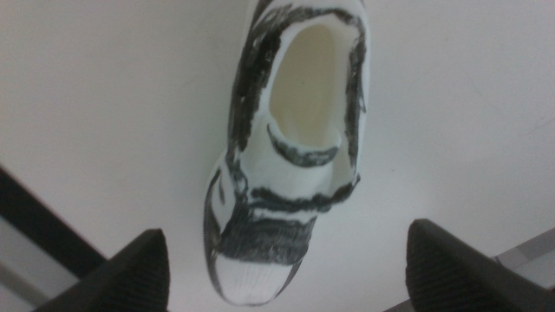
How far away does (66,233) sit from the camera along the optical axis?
20.0cm

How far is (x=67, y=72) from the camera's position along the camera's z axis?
0.167 metres

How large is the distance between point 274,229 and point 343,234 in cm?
8.9

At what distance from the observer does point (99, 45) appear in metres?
0.163

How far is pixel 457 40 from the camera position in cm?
16.8

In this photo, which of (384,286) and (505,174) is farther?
(384,286)

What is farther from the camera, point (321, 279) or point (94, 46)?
point (321, 279)

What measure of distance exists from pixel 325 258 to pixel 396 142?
7.5 centimetres

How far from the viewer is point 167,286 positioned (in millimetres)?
117

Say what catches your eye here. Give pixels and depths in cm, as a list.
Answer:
- shoe [290, 148]: 11.0 cm

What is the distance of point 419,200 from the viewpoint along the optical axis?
20.1 cm

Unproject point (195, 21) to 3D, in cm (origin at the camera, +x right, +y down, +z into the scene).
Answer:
(-3.5, -5.5, 15.9)

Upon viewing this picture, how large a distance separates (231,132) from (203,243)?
0.359ft

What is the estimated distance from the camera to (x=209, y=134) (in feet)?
0.589

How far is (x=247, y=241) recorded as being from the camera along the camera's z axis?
13.3 centimetres

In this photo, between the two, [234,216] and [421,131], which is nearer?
[234,216]

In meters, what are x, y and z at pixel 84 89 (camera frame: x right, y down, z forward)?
(-0.085, -0.030, 0.170)
